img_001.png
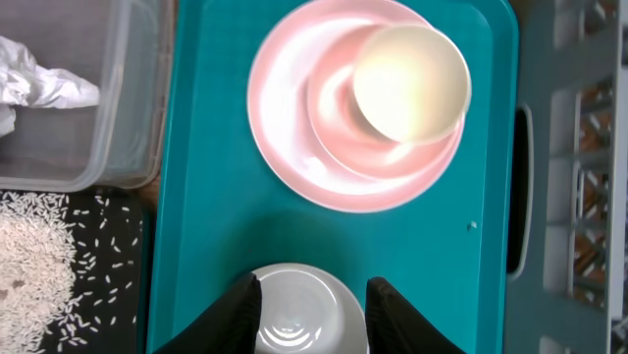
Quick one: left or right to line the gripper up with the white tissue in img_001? left
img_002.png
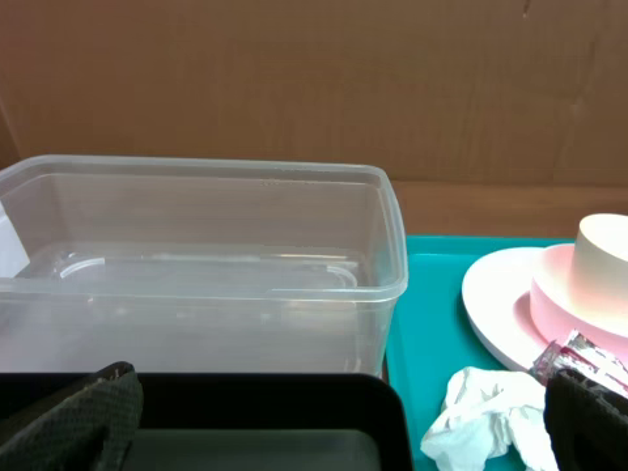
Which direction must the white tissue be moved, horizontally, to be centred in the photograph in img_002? left
